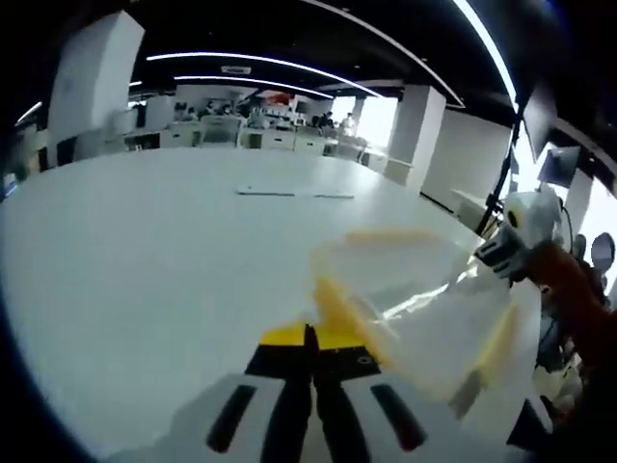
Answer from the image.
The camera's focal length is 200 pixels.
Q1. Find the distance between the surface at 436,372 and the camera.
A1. 13.2 cm

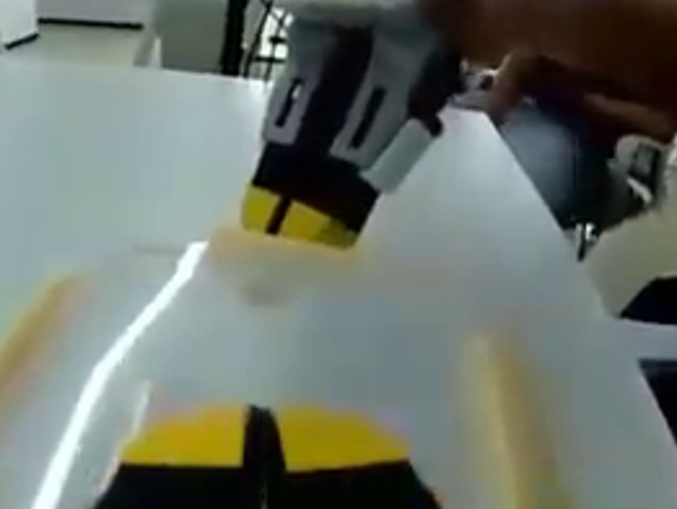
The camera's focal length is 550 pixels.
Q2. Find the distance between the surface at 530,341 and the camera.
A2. 30.4 cm

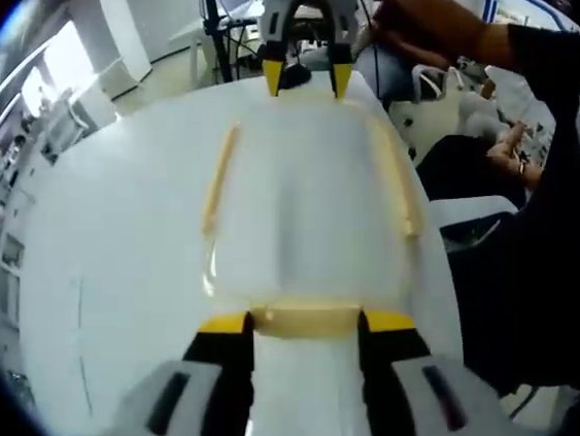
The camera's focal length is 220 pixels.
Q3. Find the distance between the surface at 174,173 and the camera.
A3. 31.6 cm

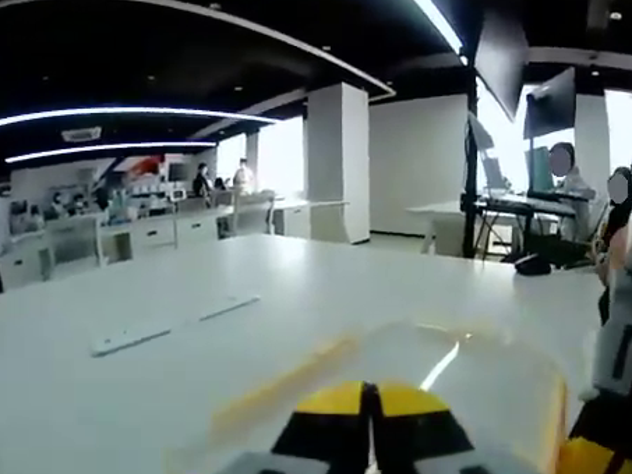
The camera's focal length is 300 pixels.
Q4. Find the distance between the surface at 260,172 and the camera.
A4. 609.0 cm

